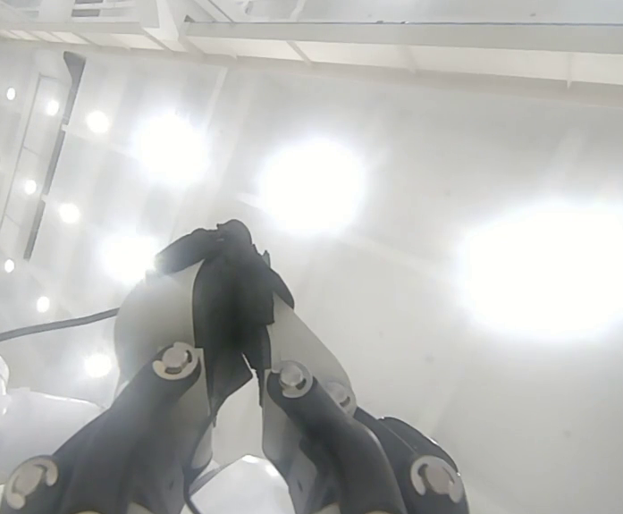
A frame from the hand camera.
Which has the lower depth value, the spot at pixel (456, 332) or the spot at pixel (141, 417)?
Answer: Closer: the spot at pixel (141, 417)
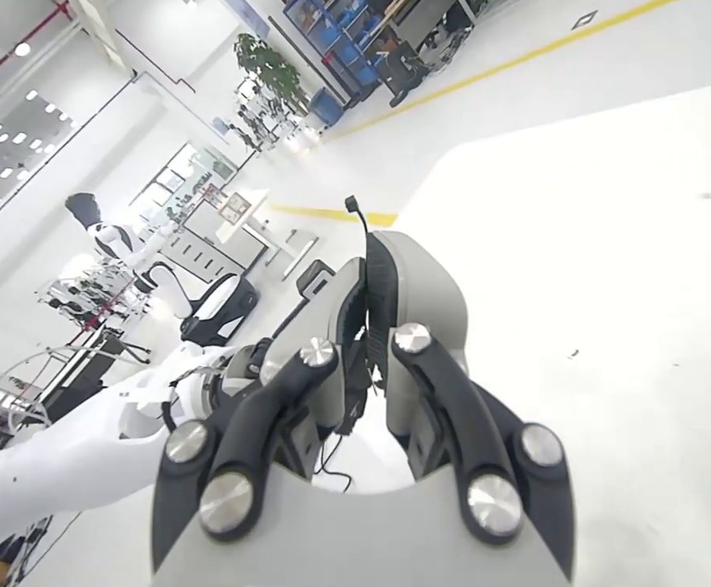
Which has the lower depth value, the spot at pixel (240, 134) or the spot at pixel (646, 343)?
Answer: Closer: the spot at pixel (646, 343)
